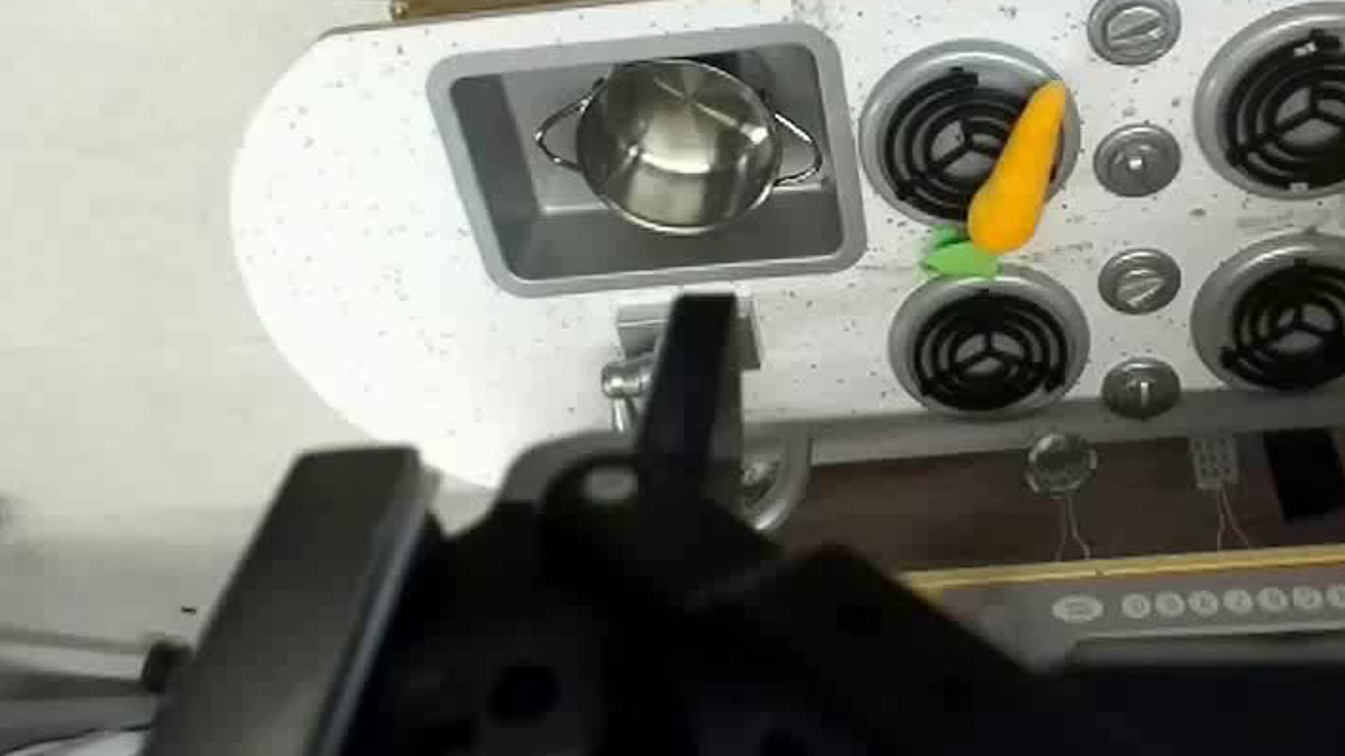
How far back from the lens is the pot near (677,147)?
89.3 cm
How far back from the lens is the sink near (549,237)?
94.3 cm
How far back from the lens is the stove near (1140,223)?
89.3 cm
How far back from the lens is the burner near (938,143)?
85.8 cm
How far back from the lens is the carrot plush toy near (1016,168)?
85.1 cm
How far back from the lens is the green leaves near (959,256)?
90.4 cm
